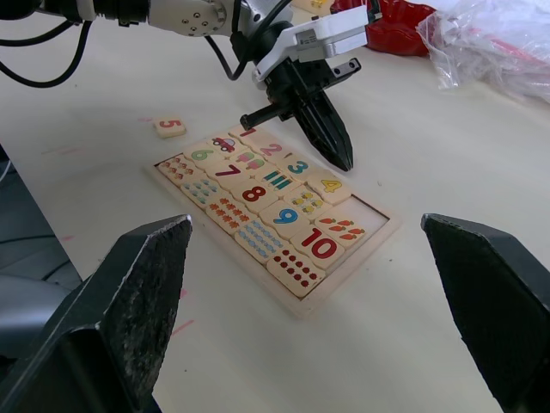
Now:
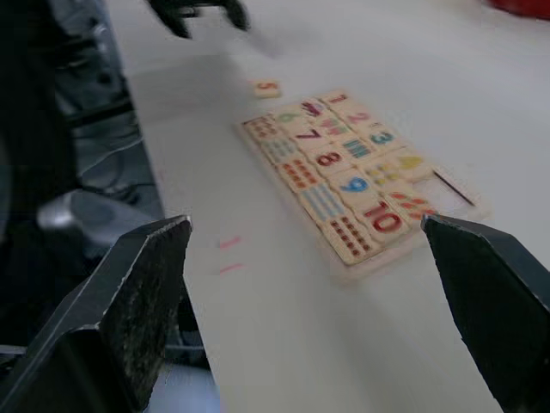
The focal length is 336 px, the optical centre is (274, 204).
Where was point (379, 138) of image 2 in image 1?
[296, 168]
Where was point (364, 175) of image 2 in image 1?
[292, 205]
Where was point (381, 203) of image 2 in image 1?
[314, 230]
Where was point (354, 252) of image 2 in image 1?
[303, 283]
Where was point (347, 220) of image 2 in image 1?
[288, 253]
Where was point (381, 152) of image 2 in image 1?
[301, 181]
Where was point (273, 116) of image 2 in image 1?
[185, 155]
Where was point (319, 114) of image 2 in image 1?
[232, 148]
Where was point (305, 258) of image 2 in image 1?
[257, 300]
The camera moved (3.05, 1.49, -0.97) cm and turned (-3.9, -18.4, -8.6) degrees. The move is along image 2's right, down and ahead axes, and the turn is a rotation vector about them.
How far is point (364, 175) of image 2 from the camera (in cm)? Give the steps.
Match in image 1: (292, 205)
Lens distortion: small
With the camera's turn undone = (292, 205) rotated by (3.9, 18.4, 8.6) degrees = (407, 193)
Shift in x = 407 - 364 = 43 px
Pixels from centre = 407 - 274 = 133 px
Depth = (focal length * move right - pixels from centre * move ahead) / shift = (336 * 3.05 - 133 * (-0.97)) / 43 = (1024.8 - (-129.01)) / 43 = 1153.81 / 43 = 26.8 cm
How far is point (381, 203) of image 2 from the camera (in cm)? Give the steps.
Match in image 1: (314, 230)
Lens distortion: small
With the camera's turn undone = (314, 230) rotated by (3.9, 18.4, 8.6) degrees = (428, 223)
Shift in x = 428 - 381 = 47 px
Pixels from centre = 428 - 274 = 154 px
Depth = (focal length * move right - pixels from centre * move ahead) / shift = (336 * 3.05 - 154 * (-0.97)) / 47 = (1024.8 - (-149.38)) / 47 = 1174.18 / 47 = 25.0 cm
